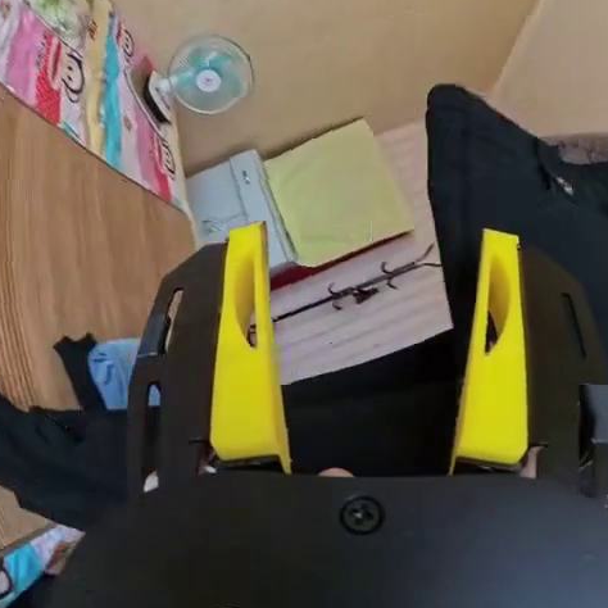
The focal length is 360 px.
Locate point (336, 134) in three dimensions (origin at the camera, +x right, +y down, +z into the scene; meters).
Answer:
(0.247, -1.450, 2.859)

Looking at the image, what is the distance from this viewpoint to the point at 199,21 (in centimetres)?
146.9

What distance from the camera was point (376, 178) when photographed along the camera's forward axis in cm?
286.4

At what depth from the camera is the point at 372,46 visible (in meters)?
2.00

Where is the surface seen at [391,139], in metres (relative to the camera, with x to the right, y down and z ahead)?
(0.829, -1.603, 3.188)

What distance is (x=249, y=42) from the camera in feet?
5.62

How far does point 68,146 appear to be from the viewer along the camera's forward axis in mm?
839

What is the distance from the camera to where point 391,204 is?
2.87 metres

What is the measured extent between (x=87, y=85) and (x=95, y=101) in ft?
0.22

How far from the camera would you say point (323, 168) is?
2.91 m

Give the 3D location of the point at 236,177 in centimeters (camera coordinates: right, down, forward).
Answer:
(-59.6, -103.8, 292.3)

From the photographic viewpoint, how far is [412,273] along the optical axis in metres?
3.21

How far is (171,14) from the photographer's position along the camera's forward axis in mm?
1374

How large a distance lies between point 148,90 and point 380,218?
2.04 meters
